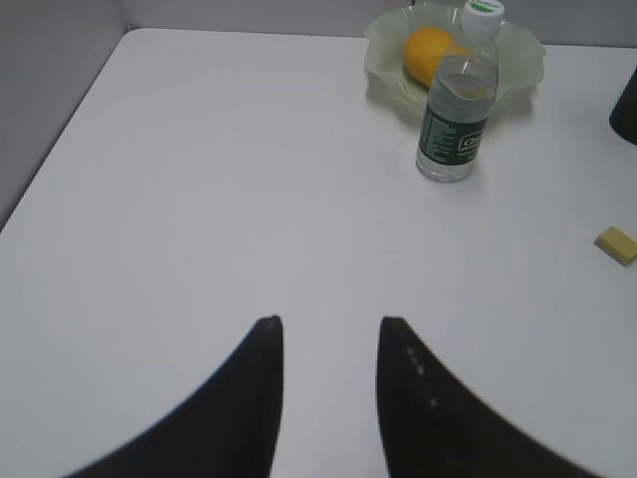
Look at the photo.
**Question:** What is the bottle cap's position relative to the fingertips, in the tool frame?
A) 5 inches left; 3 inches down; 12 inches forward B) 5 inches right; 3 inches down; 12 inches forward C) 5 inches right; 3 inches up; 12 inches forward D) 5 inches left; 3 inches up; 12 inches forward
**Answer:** C) 5 inches right; 3 inches up; 12 inches forward

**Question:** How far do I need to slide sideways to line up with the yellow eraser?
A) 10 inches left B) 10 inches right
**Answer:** B) 10 inches right

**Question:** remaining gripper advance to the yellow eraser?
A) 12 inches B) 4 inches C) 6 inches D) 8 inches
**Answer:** A) 12 inches

